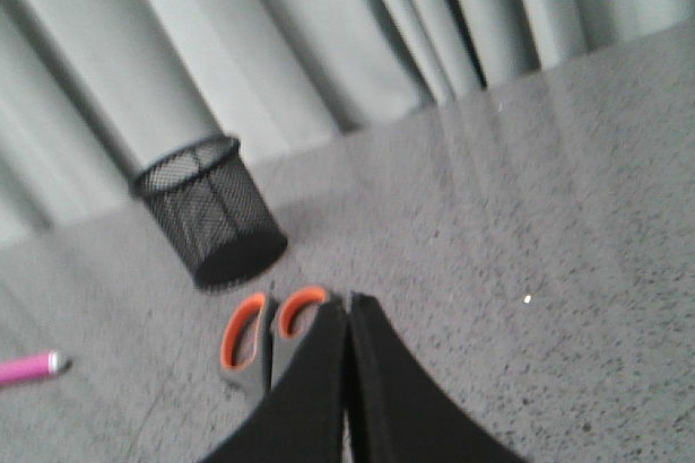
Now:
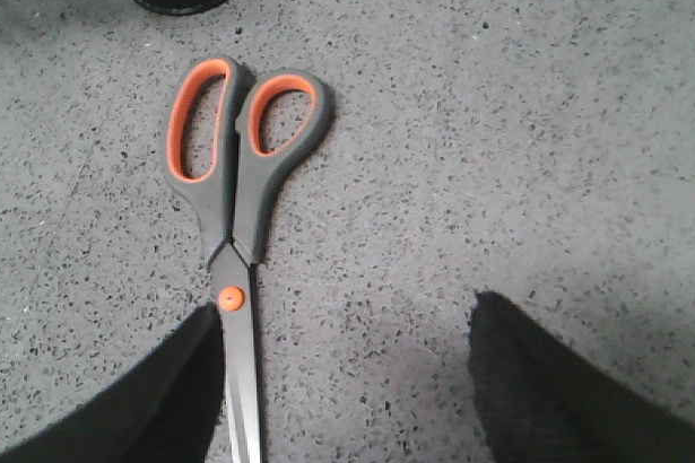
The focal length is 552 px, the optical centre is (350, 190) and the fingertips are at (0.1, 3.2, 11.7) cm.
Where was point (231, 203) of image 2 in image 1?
[268, 373]
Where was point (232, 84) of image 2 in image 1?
[266, 305]
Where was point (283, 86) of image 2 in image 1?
[304, 299]
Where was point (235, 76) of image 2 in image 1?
[269, 300]
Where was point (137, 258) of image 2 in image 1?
[197, 439]
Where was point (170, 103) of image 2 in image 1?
[223, 329]
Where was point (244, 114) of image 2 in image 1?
[276, 318]
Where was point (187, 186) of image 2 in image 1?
[236, 374]
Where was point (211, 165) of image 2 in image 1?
[253, 352]
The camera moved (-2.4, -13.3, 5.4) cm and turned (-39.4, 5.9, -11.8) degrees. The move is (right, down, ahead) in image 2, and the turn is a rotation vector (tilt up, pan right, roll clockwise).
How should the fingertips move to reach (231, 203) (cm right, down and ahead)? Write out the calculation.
Same point in image 1: (268, 373)
Lens distortion: small
With the camera's turn undone = (268, 373) rotated by (39.4, -5.9, 11.8) degrees = (208, -50)
Shift in y = -50 - 203 = -253 px
Pixels from centre = -50 - 190 = -240 px
Depth = (focal length × move down - pixels from centre × move ahead) / shift = (552 × (-13.3) - (-240) × 5.4) / (-253) = (-7341.6 - (-1296)) / (-253) = -6045.6 / (-253) = 23.9 cm
Right of the camera = (x - centre x) × depth / focal length = (231 - 350) × 23.9 / 552 = -5.2 cm
Down from the camera = (y - centre y) × depth / focal length = (203 - 190) × 23.9 / 552 = 0.6 cm
From the fingertips = (right, down, depth) - fingertips = (-5.2, 0.6, 23.9) - (0.1, 3.2, 11.7) = (-5.3, -2.6, 12.2) cm
Between the fingers? no
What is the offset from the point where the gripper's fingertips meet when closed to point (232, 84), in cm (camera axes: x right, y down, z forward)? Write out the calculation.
Same point in image 1: (266, 305)
Lens distortion: small
With the camera's turn undone = (266, 305) rotated by (39.4, -5.9, 11.8) degrees = (210, -130)
Shift in y = -130 - 84 = -214 px
Pixels from centre = -130 - 190 = -320 px
Depth = (focal length × move down - pixels from centre × move ahead) / shift = (552 × (-13.3) - (-320) × 5.4) / (-214) = (-7341.6 - (-1728)) / (-214) = -5613.6 / (-214) = 26.2 cm
Right of the camera = (x - centre x) × depth / focal length = (232 - 350) × 26.2 / 552 = -5.6 cm
Down from the camera = (y - centre y) × depth / focal length = (84 - 190) × 26.2 / 552 = -5.0 cm
From the fingertips = (right, down, depth) - fingertips = (-5.6, -5.0, 26.2) - (0.1, 3.2, 11.7) = (-5.7, -8.2, 14.5) cm
Between the fingers? no
